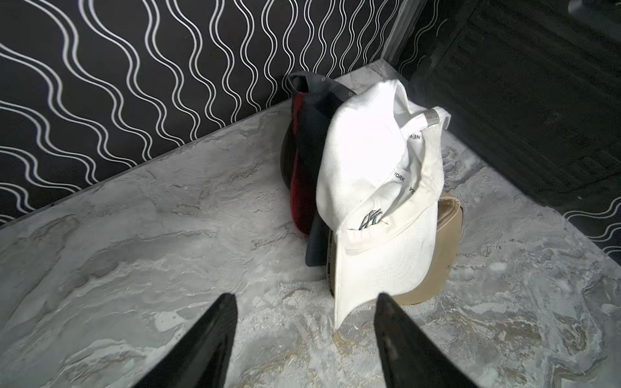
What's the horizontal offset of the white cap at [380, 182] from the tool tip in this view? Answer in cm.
6.9 cm right.

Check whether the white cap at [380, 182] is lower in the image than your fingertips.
No.

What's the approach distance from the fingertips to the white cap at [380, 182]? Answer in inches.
4.6 in.

